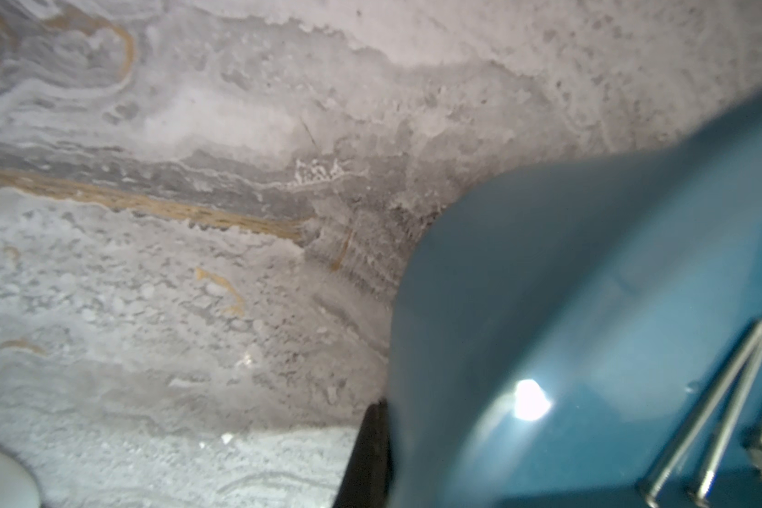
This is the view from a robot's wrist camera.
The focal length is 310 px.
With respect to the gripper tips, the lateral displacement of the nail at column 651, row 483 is 99 mm right.
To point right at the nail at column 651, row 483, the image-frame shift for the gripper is down.
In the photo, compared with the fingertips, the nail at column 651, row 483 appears lower.
